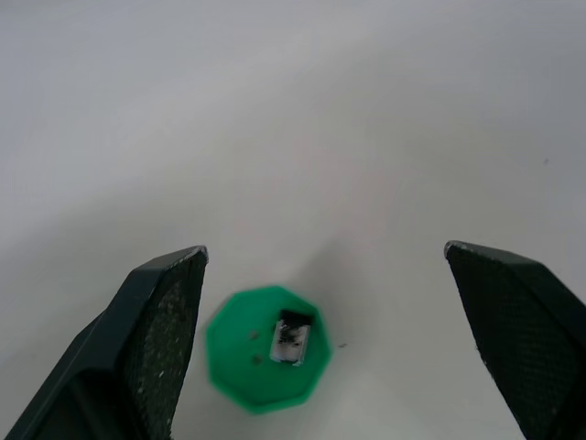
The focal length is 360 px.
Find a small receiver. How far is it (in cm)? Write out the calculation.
Pixel: (290, 336)
Endpoints: (285, 362), (295, 313)
Size in the image = √((295 − 285)² + (362 − 313)²) = 50 px
Actual size ≈ 2.0 cm
Depth = focal length × actual size / size in the image = 360 × 2.0 / 50 = 14.4 cm
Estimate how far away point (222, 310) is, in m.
0.148
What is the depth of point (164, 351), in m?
0.069
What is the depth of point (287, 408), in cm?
12.6
